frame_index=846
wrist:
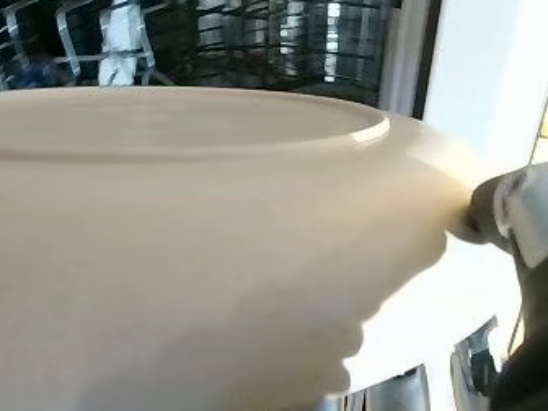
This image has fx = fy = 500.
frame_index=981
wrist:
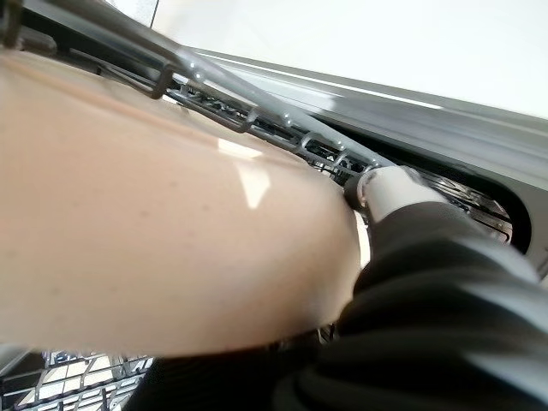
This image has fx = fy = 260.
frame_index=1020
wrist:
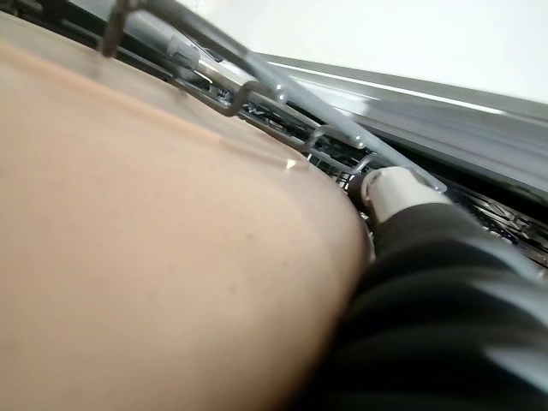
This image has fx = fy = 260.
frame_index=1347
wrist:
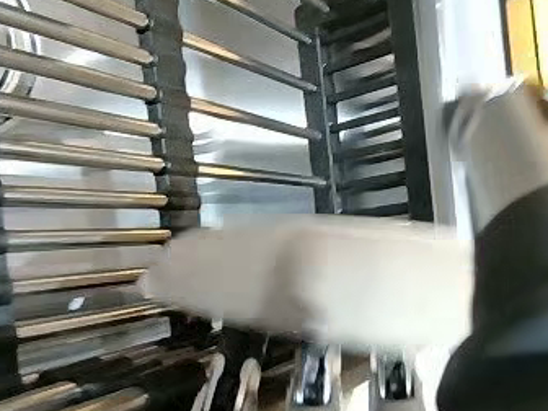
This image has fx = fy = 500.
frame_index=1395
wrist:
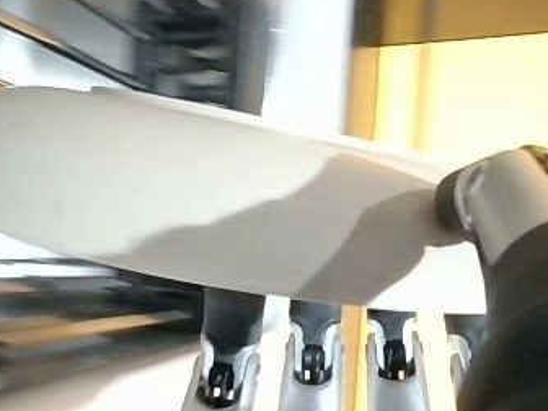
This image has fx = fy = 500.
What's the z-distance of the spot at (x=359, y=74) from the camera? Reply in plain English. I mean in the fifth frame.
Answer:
Looks like 41.3 cm.
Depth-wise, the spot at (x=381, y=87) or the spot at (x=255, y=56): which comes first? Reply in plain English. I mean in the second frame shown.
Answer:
Should be the spot at (x=381, y=87).
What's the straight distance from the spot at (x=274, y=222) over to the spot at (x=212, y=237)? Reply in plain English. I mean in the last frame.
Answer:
Estimated: 1.4 cm.
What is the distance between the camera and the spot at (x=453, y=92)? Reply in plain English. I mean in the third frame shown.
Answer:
16.3 cm or so.
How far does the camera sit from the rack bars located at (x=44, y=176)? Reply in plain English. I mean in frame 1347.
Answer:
Somewhere near 19.1 cm.
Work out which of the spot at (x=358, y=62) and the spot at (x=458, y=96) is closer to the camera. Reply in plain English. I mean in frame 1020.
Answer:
The spot at (x=458, y=96) is in front.
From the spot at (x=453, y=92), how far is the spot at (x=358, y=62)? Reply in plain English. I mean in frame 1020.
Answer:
My estimate is 8.5 cm.
